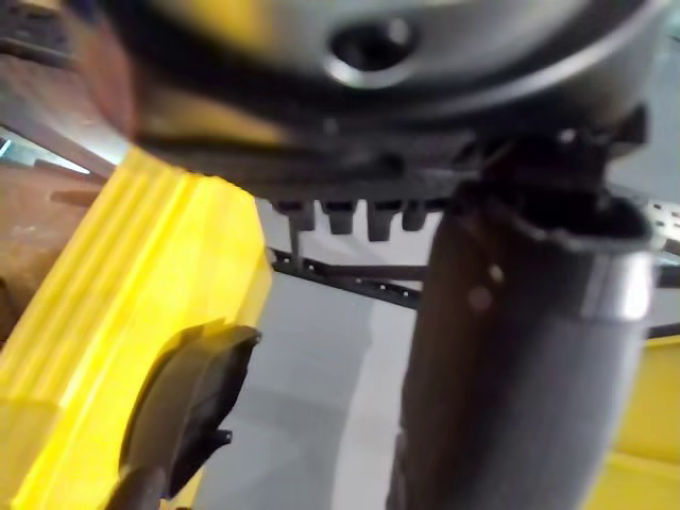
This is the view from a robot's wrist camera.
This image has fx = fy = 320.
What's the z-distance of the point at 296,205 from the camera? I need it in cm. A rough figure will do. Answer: I'd estimate 9 cm.
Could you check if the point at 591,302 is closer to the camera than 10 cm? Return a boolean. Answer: true
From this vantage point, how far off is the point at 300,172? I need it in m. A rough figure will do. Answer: Roughly 0.06 m from the viewpoint.
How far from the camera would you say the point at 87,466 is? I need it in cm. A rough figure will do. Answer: 21 cm.
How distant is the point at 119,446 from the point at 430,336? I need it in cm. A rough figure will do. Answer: About 29 cm.
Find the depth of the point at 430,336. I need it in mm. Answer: Approximately 66 mm.
